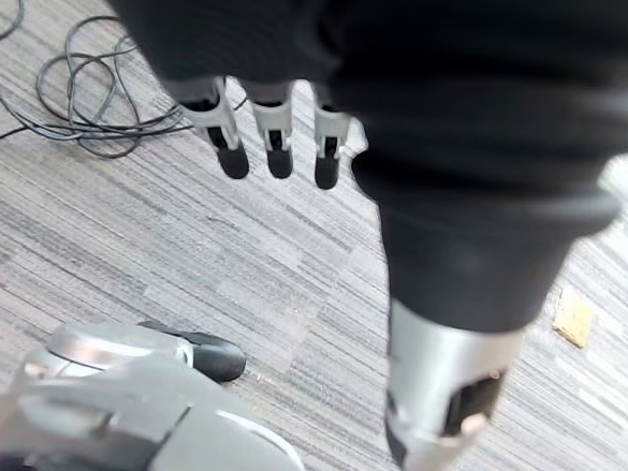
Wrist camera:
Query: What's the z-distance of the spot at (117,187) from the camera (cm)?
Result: 55.4 cm
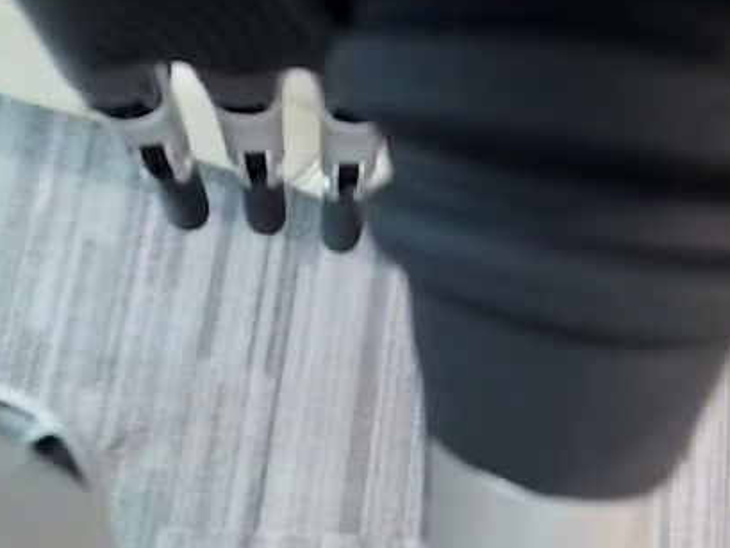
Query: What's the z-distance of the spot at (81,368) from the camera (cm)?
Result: 50.5 cm
